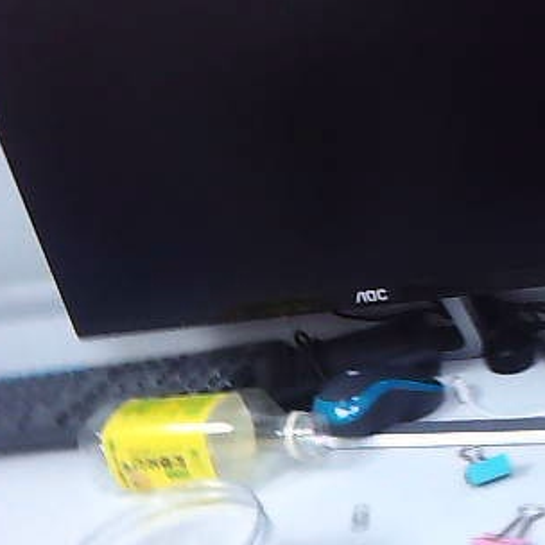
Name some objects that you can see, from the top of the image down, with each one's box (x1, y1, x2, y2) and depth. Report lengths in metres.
black computer mouse: [312, 366, 445, 437], 0.547 m
yellow labeled bottle: [82, 389, 321, 491], 0.535 m
blue binder clip: [459, 446, 513, 488], 0.476 m

